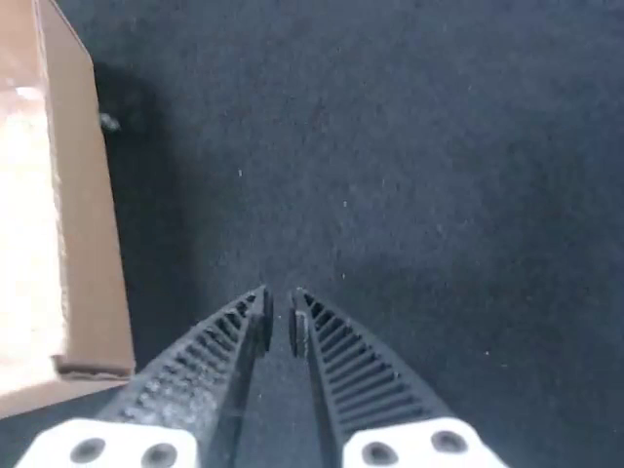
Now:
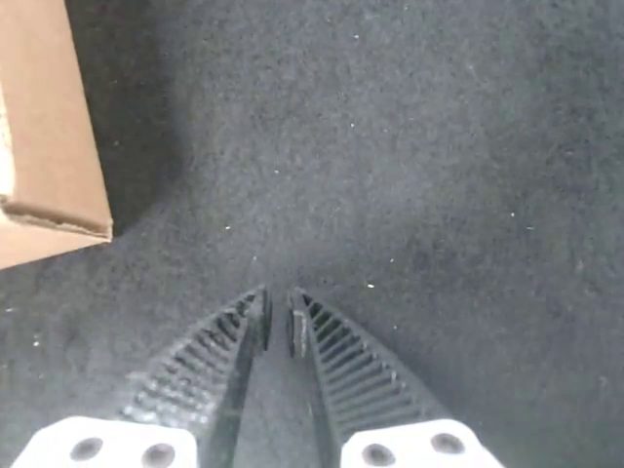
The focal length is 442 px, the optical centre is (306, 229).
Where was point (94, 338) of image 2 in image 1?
out of view
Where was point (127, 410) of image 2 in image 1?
on the gripper
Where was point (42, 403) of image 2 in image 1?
out of view
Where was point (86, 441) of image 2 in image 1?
on the gripper
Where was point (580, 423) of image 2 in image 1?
out of view
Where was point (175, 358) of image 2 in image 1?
on the gripper
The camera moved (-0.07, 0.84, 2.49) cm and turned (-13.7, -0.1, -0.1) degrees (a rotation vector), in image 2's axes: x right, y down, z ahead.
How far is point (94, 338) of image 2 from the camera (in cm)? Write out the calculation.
In image 1: out of view, so can't triangulate
Estimated depth ≈ 13.5 cm
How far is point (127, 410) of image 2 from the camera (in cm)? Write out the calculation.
In image 1: it moves with the camera, so can't triangulate
Estimated depth ≈ 8.4 cm
